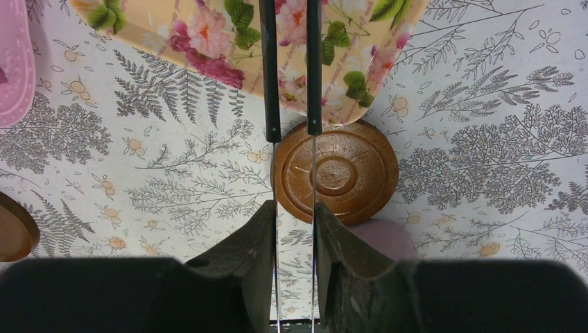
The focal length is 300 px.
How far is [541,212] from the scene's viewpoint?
27.8 centimetres

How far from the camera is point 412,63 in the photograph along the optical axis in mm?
215

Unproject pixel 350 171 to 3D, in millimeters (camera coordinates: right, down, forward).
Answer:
(46, 1, 257)

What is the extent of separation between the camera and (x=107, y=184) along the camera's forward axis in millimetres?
289

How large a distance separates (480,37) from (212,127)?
0.687 ft

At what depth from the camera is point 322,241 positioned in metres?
0.10

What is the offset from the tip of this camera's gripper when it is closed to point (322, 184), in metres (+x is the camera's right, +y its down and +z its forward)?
(0.024, -0.005, 0.116)

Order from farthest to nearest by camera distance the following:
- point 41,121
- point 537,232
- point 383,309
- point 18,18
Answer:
point 537,232 > point 41,121 > point 18,18 > point 383,309

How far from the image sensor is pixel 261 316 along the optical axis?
0.286 feet

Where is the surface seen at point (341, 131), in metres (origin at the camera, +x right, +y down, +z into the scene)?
(0.035, -0.030, 0.235)

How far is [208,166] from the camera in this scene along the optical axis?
271mm

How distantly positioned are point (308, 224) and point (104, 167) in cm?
20.1

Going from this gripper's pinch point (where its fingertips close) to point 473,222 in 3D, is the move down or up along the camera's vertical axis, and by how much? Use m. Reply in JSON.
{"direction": "down", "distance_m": 0.032}

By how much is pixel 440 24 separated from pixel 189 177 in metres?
0.24

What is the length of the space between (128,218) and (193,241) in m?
0.07

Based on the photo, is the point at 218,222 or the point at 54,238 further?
the point at 54,238

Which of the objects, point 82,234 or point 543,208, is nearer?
point 543,208

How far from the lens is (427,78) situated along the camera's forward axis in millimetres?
220

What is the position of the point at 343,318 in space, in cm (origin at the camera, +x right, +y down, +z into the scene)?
(0.9, 3.0, 6.0)

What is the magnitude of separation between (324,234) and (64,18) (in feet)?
0.80

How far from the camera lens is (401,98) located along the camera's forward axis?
0.23m

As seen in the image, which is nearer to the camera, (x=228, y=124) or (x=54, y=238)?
(x=228, y=124)

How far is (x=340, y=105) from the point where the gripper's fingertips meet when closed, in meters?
0.11

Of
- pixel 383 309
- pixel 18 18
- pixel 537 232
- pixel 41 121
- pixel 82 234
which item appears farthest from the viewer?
pixel 82 234

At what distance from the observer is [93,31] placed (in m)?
0.21

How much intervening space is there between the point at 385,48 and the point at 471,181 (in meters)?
0.15

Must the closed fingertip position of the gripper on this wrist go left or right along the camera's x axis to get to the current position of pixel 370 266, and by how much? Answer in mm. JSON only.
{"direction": "right", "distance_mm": 18}
